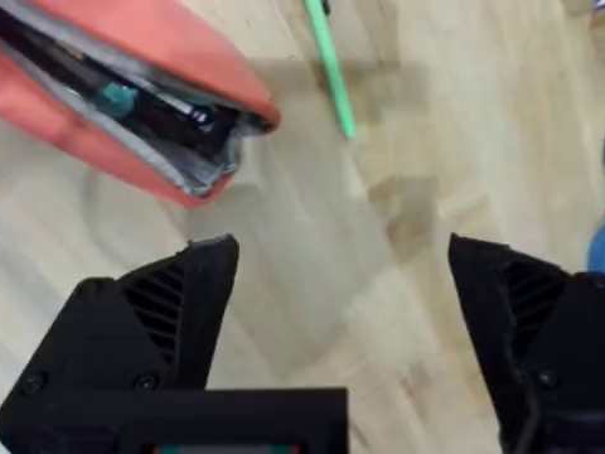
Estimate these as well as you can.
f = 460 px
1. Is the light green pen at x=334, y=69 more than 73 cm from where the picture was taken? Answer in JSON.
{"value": false}
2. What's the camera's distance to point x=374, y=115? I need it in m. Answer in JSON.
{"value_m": 0.333}
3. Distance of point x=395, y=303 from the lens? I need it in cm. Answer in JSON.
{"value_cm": 39.2}
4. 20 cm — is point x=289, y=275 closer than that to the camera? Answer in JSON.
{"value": false}
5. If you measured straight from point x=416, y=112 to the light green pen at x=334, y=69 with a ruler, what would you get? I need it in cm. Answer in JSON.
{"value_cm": 7.2}
